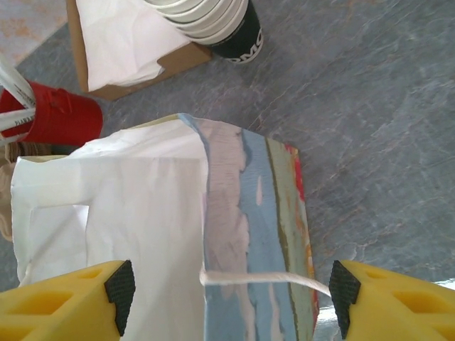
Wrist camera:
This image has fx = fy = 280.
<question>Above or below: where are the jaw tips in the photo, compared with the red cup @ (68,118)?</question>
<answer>below</answer>
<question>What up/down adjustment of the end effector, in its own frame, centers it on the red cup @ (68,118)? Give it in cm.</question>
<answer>down: 4.6</answer>
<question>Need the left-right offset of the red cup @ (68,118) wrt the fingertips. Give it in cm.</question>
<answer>left: 25.2</answer>
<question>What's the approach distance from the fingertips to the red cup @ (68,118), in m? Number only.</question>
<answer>0.351</answer>
